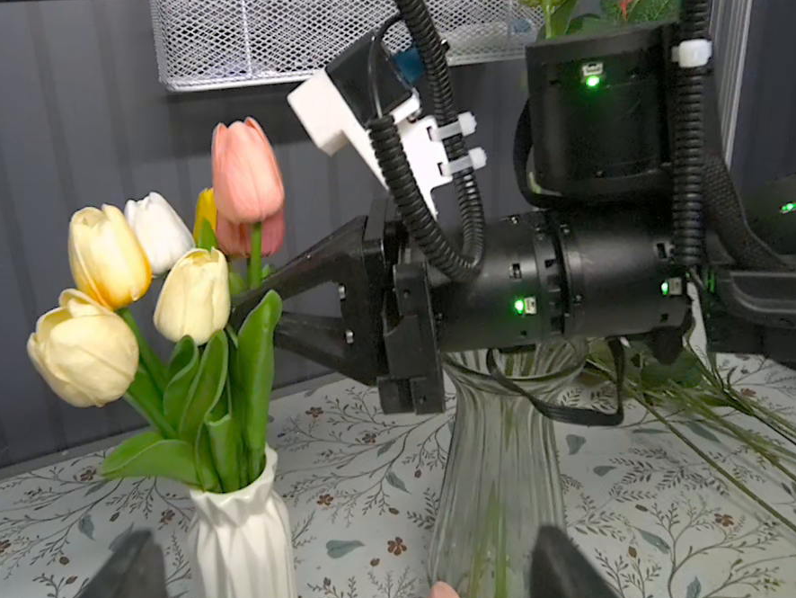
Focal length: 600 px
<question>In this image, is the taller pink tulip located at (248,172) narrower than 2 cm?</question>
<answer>nope</answer>
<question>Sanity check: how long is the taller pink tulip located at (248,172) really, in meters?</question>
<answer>0.050 m</answer>
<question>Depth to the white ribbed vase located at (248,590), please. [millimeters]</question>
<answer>338 mm</answer>
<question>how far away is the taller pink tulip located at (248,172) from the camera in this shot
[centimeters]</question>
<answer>29.7 cm</answer>
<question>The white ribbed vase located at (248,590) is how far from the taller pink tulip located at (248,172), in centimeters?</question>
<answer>22.0 cm</answer>
